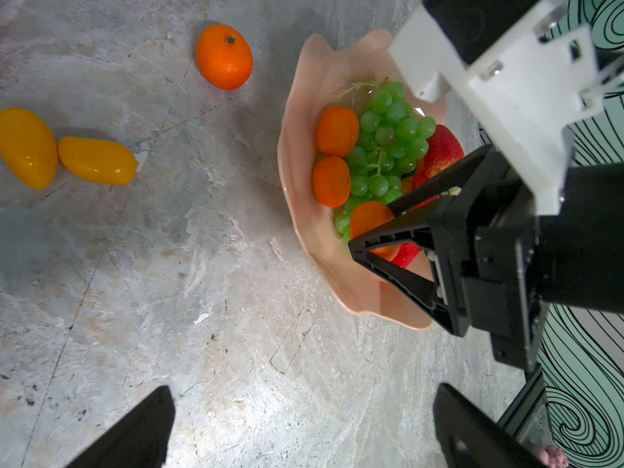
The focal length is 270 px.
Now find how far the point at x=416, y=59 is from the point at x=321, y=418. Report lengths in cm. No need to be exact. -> 26
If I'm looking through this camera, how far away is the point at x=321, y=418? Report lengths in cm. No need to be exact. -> 24
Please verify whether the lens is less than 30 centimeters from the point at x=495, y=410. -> No
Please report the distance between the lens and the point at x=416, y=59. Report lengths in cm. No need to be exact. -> 11
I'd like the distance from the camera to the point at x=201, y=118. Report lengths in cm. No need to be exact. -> 21
